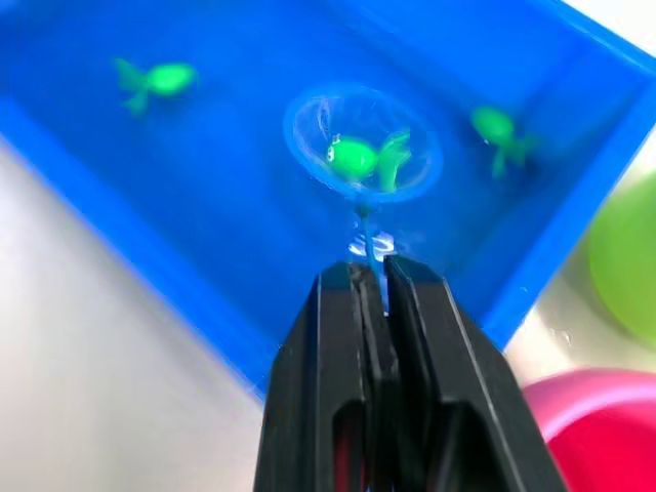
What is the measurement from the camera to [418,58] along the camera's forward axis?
231mm

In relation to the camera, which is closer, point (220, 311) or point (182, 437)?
point (220, 311)

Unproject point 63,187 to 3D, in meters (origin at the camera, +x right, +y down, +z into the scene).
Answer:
(-0.079, -0.017, 0.118)

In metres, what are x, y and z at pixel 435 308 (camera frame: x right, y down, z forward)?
(0.018, 0.011, 0.067)

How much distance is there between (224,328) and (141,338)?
9.2cm

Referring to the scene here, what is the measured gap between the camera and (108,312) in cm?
17.8

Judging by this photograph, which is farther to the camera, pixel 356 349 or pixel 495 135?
pixel 495 135

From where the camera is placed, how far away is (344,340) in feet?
0.203

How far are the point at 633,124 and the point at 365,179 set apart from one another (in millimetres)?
114

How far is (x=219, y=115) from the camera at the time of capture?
204 millimetres

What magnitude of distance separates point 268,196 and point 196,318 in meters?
0.096

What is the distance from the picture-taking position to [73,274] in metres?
0.181

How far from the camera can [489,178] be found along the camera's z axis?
0.207 metres

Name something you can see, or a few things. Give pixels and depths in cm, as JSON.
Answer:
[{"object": "green fish", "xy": [355, 157], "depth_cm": 18.8}]

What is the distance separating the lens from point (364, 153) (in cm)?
18.9

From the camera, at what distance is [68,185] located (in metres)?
0.118

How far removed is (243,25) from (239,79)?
40 millimetres

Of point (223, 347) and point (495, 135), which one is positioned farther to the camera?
point (495, 135)
